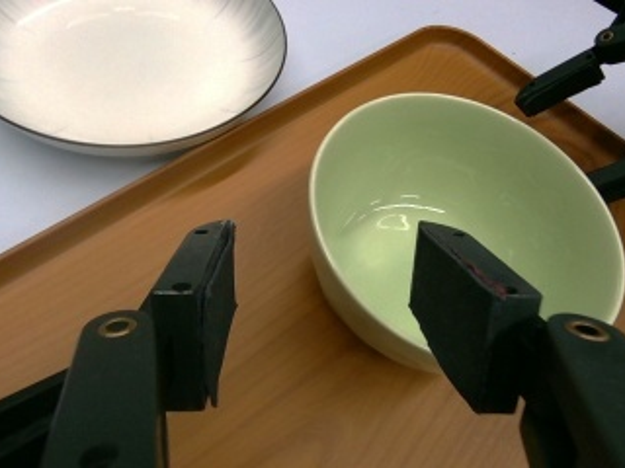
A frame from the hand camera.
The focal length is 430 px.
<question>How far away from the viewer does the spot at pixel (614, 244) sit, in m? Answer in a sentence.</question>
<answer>The estimated depth of the spot at pixel (614, 244) from the camera is 0.172 m.</answer>
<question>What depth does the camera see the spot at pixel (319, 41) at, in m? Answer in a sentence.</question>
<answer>The spot at pixel (319, 41) appears at a camera distance of 0.305 m.</answer>
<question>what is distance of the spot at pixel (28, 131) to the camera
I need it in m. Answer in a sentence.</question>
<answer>Relative to the camera, the spot at pixel (28, 131) sits at a depth of 0.183 m.</answer>
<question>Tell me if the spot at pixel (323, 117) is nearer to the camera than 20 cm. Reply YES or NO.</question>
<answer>NO.</answer>
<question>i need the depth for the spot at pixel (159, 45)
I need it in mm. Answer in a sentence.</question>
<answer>The depth of the spot at pixel (159, 45) is 262 mm.</answer>
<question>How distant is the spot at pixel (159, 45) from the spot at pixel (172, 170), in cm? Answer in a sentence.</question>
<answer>Measured point to point, the spot at pixel (172, 170) and the spot at pixel (159, 45) are 10.5 cm apart.</answer>
